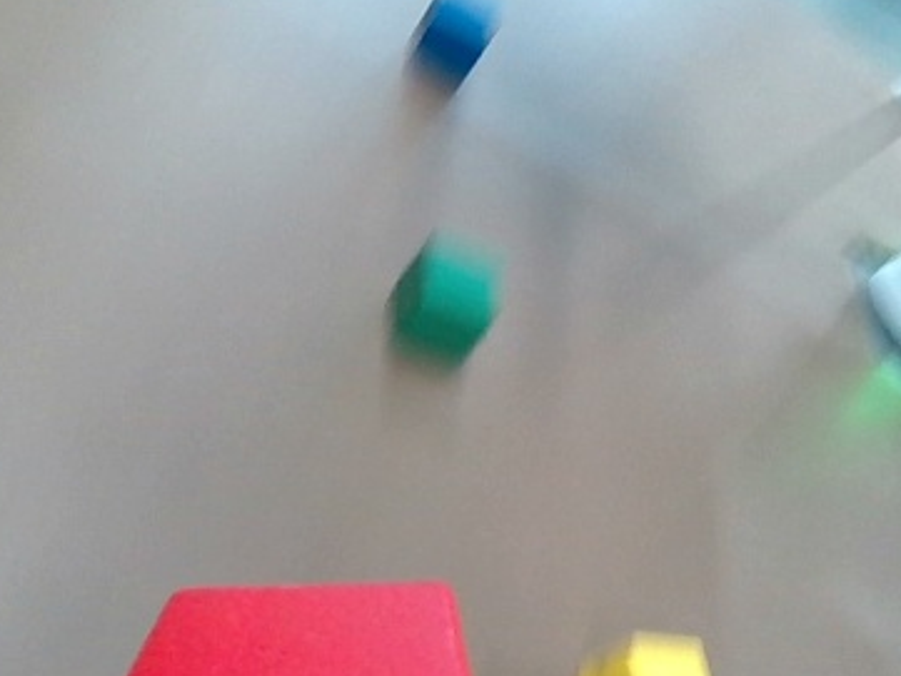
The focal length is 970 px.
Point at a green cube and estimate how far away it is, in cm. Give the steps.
Pixel: (448, 293)
Opposite edges: (421, 349), (471, 249)
Apparent size = √((471 − 421)² + (349 − 249)²) = 112 px
Actual size ≈ 7.2 cm
Depth = focal length × actual size / apparent size = 970 × 7.2 / 112 = 62.4 cm
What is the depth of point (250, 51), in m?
0.711
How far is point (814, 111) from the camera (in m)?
1.227
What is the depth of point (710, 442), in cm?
71.5
